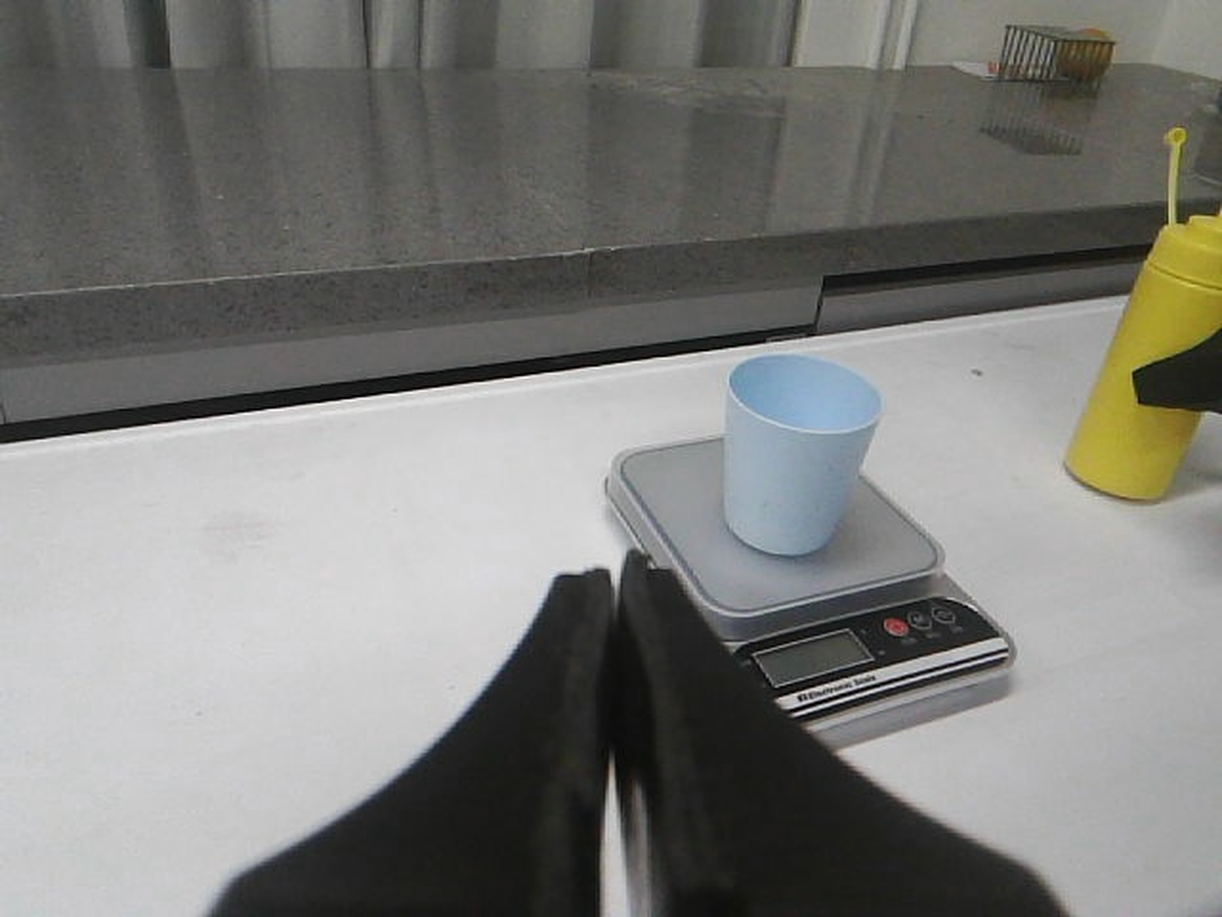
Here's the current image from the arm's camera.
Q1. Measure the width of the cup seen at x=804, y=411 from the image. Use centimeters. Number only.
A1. 6.5

